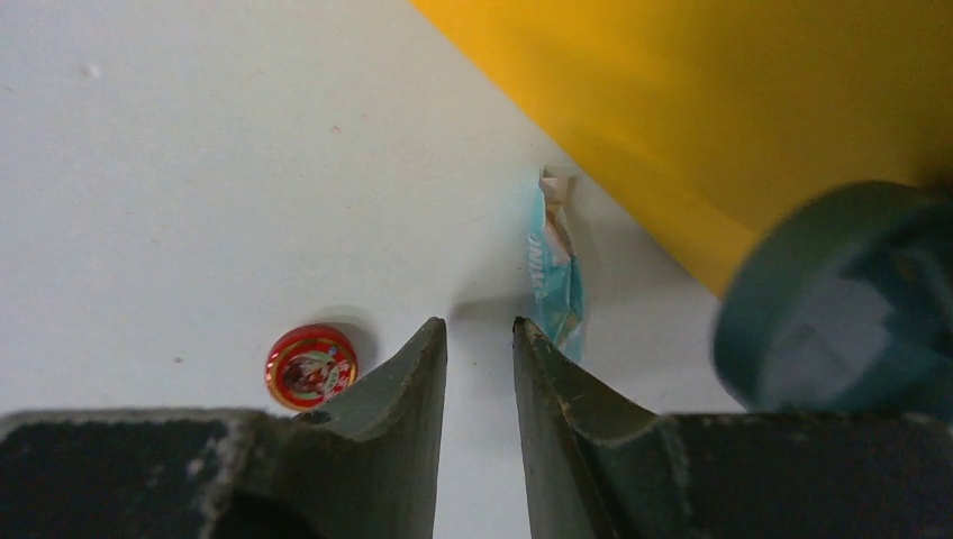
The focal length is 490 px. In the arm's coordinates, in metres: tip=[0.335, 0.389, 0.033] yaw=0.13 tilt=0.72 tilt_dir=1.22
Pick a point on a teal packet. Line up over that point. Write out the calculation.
Teal packet: at (554, 263)
Where the gripper would land: (465, 314)
Error right in the image ≈ 0.028 m
Error up in the image ≈ 0.016 m
Image right, in the arm's axes = (cos(yaw), sin(yaw)) = (cos(0.13), sin(0.13)) = (0.992, 0.130)
Image up, in the arm's axes = (-sin(yaw), cos(yaw)) = (-0.130, 0.992)
Move = error right × image right + error up × image up = 0.028 × (0.992, 0.130) + 0.016 × (-0.130, 0.992) = (0.026, 0.020) m
Target = tip + move = (0.335, 0.389) + (0.026, 0.020) = (0.361, 0.409) m
Distance to move = √(0.026² + 0.020²) = 0.033 m
Lined up before moving (within 0.02 m)? 0.033 ≥ 0.02, so no
